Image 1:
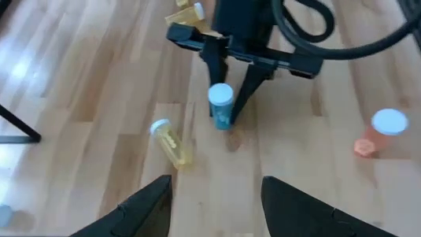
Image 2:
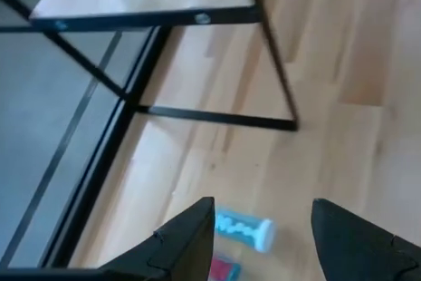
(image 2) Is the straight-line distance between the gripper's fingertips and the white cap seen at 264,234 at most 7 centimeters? No
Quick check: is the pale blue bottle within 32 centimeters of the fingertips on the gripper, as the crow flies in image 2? Yes
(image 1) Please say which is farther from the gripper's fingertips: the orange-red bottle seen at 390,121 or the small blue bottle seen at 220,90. The orange-red bottle
